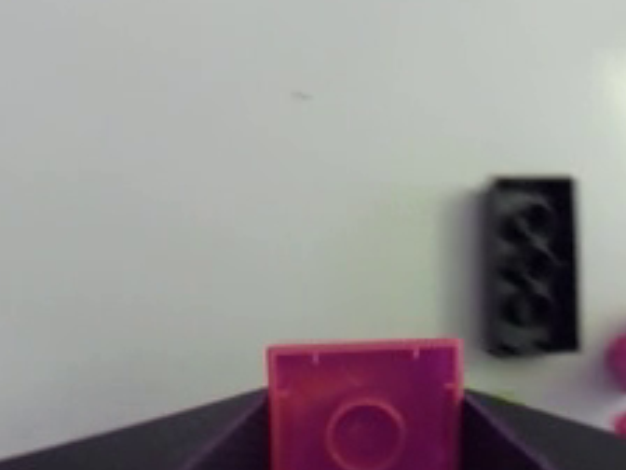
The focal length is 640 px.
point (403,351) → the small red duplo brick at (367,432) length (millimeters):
14
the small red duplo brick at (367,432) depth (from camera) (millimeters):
98
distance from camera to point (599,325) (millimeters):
227
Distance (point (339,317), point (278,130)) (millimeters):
75
